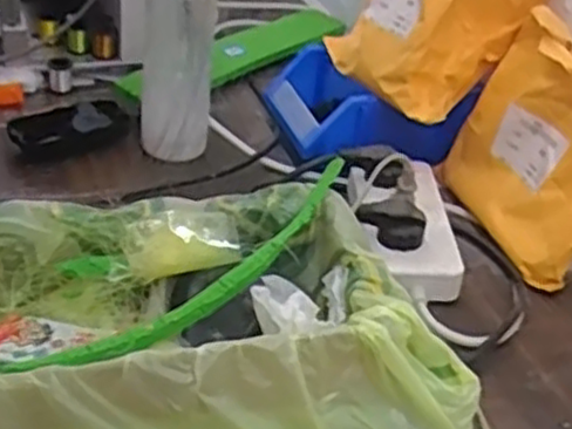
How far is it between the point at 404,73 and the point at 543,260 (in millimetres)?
189

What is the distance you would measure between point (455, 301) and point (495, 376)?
8.0 centimetres

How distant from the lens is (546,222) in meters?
0.657

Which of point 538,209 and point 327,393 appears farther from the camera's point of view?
point 538,209

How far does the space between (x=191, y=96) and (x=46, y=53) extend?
21.4 centimetres

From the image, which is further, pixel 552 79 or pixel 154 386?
pixel 552 79

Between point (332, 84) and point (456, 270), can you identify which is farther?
point (332, 84)

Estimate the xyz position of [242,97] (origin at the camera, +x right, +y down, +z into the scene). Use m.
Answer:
(-0.046, -0.119, 0.856)

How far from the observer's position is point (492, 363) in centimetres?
58.3

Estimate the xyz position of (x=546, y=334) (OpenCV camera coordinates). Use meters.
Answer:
(0.189, 0.088, 0.616)

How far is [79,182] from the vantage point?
0.768 metres

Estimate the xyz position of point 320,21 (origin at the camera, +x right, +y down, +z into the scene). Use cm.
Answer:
(4.0, -22.9, 100.7)

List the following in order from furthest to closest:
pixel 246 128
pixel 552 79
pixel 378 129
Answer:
pixel 246 128
pixel 378 129
pixel 552 79

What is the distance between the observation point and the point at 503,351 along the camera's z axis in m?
0.593

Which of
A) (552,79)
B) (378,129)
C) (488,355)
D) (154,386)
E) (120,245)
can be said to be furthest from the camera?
(378,129)

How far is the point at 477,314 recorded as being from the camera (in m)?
0.636

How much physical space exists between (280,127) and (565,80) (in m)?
0.262

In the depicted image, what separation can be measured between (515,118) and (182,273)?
1.094 feet

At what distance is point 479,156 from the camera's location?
72.7 centimetres

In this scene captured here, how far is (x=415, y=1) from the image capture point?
0.711 metres

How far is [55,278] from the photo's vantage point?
48.3 centimetres

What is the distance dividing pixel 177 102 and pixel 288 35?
27.8 cm

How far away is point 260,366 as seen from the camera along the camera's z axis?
424 mm
